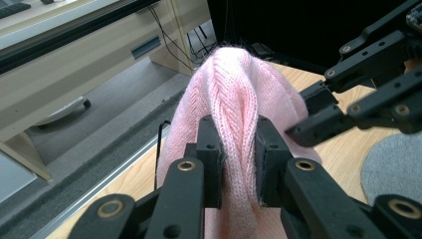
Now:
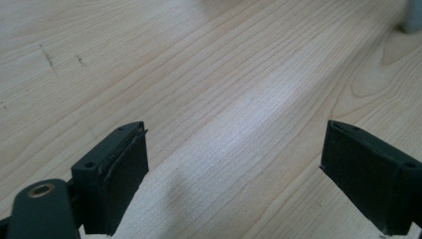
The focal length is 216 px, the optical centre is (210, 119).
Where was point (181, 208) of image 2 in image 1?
out of view
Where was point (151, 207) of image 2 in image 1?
out of view
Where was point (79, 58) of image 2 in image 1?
out of view
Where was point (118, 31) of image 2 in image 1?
out of view
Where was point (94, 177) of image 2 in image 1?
on the gripper
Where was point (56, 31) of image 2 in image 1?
out of view
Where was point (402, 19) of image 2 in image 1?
out of view
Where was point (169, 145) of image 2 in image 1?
out of view
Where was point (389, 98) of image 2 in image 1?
out of view
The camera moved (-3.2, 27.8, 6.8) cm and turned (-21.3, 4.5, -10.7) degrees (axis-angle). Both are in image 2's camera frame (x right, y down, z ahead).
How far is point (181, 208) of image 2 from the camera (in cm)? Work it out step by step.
In image 1: out of view, so can't triangulate
Depth by eye ≈ 12.9 cm
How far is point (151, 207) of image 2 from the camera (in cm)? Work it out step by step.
In image 1: out of view, so can't triangulate
Depth by eye ≈ 13.0 cm
